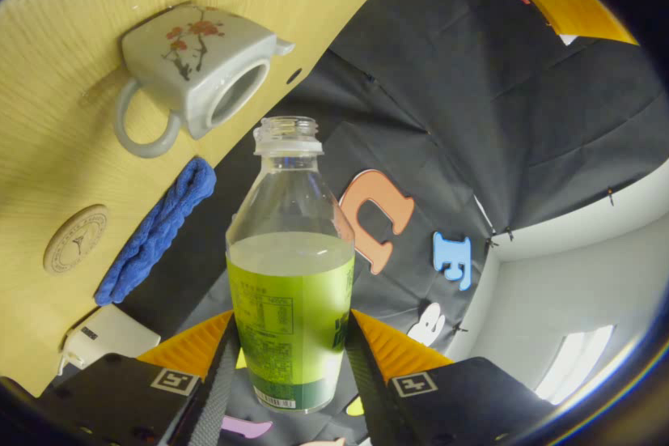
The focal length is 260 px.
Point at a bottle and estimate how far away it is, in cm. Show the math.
Pixel: (290, 232)
Opposite edges: (227, 265), (353, 265)
Span in pixels = 353 - 227 = 126 px
Real span: about 5.4 cm
Depth = focal length * real span / span in pixels = 260 * 5.4 / 126 = 11.1 cm
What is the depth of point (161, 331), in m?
0.507
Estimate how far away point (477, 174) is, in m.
1.110
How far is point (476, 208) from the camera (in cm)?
124.4
